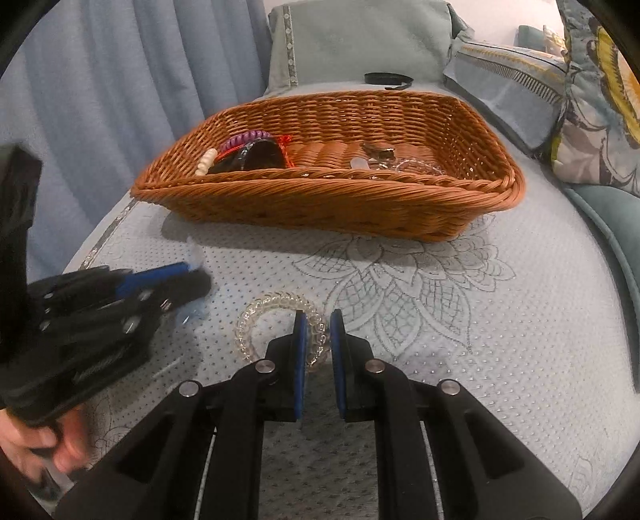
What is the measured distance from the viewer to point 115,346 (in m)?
0.065

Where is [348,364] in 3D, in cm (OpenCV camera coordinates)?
(1.0, 3.7, 8.3)

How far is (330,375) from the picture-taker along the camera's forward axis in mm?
109

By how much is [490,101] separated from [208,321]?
0.661 meters

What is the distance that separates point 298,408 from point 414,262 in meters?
0.112

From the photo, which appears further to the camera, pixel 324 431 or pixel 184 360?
pixel 184 360

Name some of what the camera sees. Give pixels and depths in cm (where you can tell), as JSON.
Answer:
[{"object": "black headband", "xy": [386, 78], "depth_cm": 67.9}, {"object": "clear spiral bracelet", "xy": [256, 316]}, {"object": "basket", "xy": [320, 188], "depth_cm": 10.8}]

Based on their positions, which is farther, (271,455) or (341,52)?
(341,52)

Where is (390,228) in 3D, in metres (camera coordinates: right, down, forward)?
(0.044, -0.019, 0.147)

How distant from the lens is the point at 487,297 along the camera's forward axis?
4.78 inches

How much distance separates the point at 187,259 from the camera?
0.588 feet

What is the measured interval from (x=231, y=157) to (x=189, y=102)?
2.074 ft

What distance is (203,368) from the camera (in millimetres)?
118

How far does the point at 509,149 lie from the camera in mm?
274

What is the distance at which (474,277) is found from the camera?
0.132 m

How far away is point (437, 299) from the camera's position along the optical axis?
0.127 metres

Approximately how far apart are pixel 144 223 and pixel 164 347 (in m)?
0.179

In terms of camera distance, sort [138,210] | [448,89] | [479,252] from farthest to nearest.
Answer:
[448,89] → [138,210] → [479,252]
